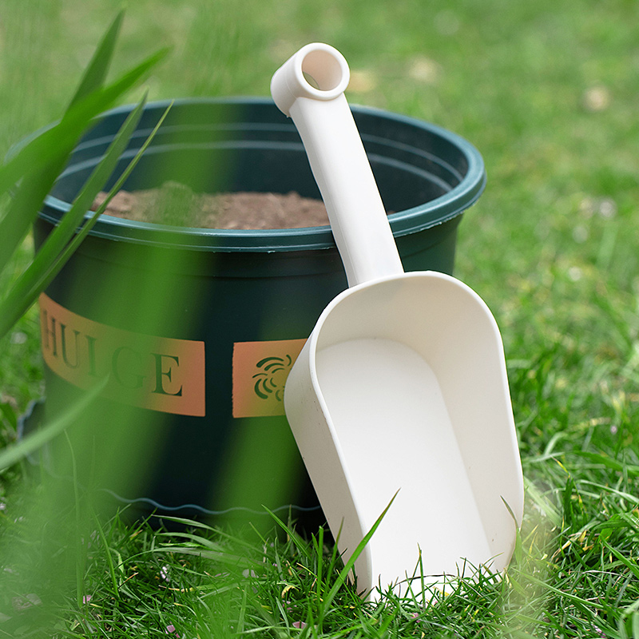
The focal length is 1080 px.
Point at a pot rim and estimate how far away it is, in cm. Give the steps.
Position in the image: (288, 237)
Edge pixels: (42, 218), (483, 180)
Size in the image = √((483 - 42)² + (218 - 180)²) = 443 px
Real size ≈ 20.7 cm
Distance = focal length × real size / size in the image = 1080 × 20.7 / 443 = 50.5 cm
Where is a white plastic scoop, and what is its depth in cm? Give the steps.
Position in the image: (394, 375)
Edge pixels: (311, 47), (450, 574)
Size in the image = √((450 - 311)² + (574 - 47)²) = 545 px
Real size ≈ 26.9 cm
Distance = focal length × real size / size in the image = 1080 × 26.9 / 545 = 53.3 cm
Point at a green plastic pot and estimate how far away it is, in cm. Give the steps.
Position in the image: (220, 299)
Edge pixels: (85, 478), (367, 108)
Size in the image = √((367 - 85)² + (478 - 108)²) = 465 px
Real size ≈ 22.9 cm
Distance = focal length × real size / size in the image = 1080 × 22.9 / 465 = 53.2 cm
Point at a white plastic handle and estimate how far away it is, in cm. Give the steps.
Position in the image: (338, 160)
Edge pixels: (299, 49), (379, 277)
Size in the image = √((379 - 299)² + (277 - 49)²) = 242 px
Real size ≈ 11.4 cm
Distance = focal length × real size / size in the image = 1080 × 11.4 / 242 = 50.9 cm
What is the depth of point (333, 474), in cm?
49.2
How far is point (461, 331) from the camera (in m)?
0.55
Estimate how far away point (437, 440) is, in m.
0.56
